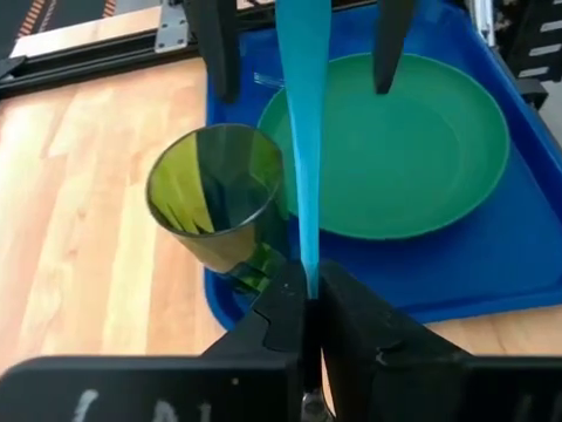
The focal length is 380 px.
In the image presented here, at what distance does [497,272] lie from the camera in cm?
33.1

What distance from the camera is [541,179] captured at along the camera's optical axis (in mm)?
366

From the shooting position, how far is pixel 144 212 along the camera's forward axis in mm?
436

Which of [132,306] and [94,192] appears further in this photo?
[94,192]

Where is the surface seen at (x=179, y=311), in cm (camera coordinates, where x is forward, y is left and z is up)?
(36.1, 9.8, -9.6)

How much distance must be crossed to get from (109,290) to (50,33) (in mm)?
563

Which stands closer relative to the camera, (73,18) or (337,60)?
(337,60)

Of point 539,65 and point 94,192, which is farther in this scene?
point 539,65

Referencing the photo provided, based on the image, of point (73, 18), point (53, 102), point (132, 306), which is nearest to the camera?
point (132, 306)

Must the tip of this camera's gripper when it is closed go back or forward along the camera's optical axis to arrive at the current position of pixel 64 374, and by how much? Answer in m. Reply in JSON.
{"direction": "back", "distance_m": 0.075}

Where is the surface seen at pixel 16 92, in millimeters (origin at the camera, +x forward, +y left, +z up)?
(598, 425, 191)

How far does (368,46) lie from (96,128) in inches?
15.78

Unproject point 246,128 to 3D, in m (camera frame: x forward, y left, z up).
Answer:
(0.253, 0.023, 0.055)

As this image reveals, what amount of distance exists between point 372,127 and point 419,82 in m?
0.074

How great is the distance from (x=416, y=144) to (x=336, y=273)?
1.169ft

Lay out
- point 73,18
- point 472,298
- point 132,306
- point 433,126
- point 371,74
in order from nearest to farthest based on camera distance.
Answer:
point 472,298 → point 132,306 → point 433,126 → point 371,74 → point 73,18

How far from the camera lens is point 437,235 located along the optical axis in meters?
0.360

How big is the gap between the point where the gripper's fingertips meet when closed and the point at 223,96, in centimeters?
6.1

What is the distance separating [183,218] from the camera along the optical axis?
268 mm

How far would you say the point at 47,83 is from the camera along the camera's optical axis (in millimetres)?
594

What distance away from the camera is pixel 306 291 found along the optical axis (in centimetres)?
8.4

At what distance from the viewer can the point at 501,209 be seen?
363 millimetres

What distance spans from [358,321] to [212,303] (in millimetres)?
285

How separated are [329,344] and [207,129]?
0.660 ft

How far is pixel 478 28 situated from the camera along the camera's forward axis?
0.474 m

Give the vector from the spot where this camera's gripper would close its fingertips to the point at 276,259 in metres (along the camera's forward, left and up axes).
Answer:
(0.187, 0.012, -0.018)

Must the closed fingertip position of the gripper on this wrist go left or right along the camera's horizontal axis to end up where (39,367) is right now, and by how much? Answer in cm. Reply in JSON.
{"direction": "left", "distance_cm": 3.1}
